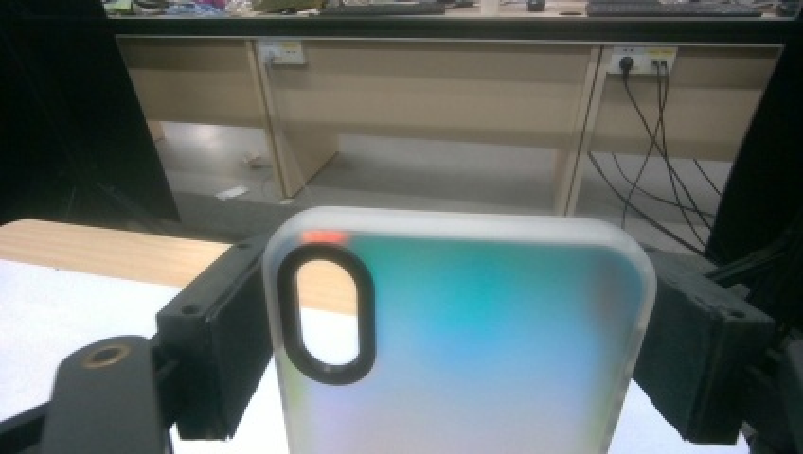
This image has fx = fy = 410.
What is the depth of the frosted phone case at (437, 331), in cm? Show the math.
True size ≈ 7.0 cm
Edge pixels: (271, 331), (642, 331)
Size in pixels = 642 - 271 = 371 px
Depth = focal length * true size / size in pixels = 410 * 7.0 / 371 = 7.7 cm
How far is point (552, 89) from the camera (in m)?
1.40
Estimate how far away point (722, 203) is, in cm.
108.4
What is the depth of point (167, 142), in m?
2.54
